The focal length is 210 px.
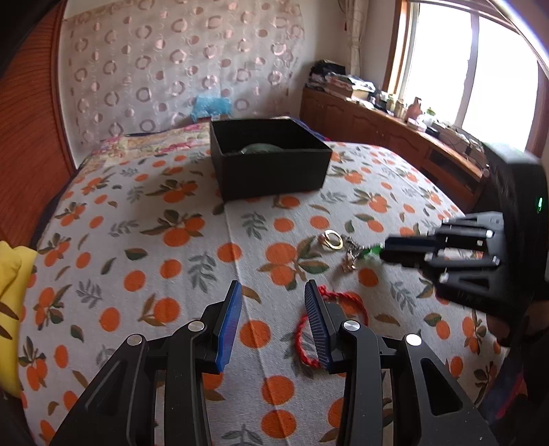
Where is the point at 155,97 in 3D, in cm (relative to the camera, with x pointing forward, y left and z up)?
(138.4, 107.1, 122.2)

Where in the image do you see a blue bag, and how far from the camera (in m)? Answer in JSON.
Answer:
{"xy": [211, 105], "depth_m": 1.652}

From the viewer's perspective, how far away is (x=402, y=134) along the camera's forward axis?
1111mm

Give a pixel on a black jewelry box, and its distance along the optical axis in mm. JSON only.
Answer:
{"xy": [269, 160], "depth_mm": 204}

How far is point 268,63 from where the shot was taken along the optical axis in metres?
1.551

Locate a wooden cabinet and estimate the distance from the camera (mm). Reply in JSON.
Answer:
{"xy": [377, 134], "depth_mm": 1297}

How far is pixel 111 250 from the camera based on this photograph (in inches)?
6.31

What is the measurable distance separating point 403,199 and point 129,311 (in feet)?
1.198

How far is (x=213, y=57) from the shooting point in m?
1.354

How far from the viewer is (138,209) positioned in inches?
7.99

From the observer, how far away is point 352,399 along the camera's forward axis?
0.040m

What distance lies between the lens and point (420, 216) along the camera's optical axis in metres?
0.255

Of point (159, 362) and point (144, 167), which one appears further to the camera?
point (144, 167)

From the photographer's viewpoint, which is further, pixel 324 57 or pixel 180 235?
pixel 324 57

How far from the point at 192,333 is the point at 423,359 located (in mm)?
86

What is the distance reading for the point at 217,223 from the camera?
20.1 cm

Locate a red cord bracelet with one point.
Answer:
(311,329)

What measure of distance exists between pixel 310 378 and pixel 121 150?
52.54 inches

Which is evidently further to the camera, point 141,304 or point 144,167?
point 144,167

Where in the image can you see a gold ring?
[332,239]

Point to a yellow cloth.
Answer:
[12,309]

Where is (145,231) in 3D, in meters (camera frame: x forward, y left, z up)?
(0.182, 0.128, 0.002)

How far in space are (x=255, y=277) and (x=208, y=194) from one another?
0.120 metres
